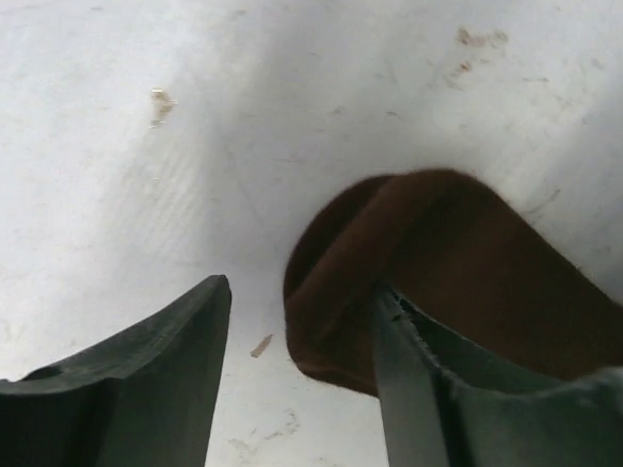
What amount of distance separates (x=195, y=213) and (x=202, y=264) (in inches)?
0.75

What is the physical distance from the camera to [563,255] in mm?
164

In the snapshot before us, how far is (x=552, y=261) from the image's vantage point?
6.35 inches

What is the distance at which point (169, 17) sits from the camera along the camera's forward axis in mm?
131

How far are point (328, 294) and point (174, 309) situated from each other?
2.39 inches

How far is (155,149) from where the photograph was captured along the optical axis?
0.146 m

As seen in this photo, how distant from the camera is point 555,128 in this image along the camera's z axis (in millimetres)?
147

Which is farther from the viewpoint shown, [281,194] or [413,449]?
[281,194]

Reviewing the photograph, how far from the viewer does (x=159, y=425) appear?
82mm

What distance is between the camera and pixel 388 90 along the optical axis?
141mm

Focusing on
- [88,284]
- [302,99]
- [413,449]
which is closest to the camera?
[413,449]

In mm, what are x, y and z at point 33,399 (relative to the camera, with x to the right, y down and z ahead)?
(-28, 17, 46)

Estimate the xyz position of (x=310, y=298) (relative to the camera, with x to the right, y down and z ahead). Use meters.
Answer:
(0.000, 0.022, 0.160)

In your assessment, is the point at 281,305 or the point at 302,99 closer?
the point at 302,99

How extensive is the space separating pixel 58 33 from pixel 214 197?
0.065 m

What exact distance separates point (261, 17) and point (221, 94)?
2.5 cm

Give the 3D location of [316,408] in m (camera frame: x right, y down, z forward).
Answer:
(0.002, 0.071, 0.187)

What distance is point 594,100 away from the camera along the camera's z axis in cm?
14.4

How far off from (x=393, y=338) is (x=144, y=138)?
9.9 centimetres

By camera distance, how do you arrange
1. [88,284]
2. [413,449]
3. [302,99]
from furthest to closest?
1. [88,284]
2. [302,99]
3. [413,449]

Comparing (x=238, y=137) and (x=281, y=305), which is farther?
(x=281, y=305)

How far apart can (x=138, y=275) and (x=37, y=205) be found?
0.129ft

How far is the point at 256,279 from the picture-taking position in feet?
0.539
